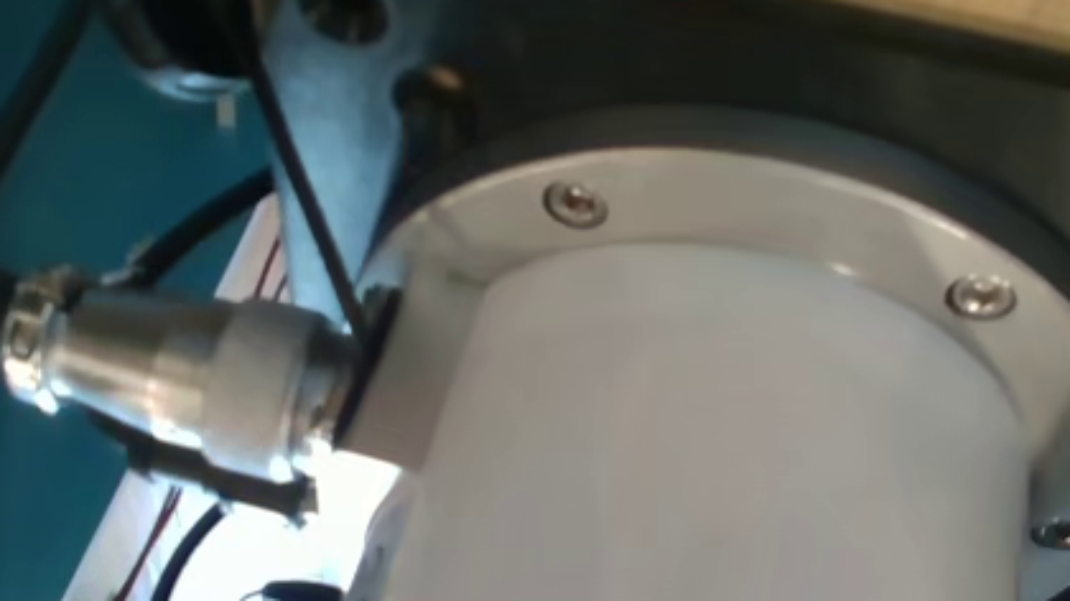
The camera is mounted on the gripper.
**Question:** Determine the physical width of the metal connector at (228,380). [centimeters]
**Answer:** ~2.0 centimetres

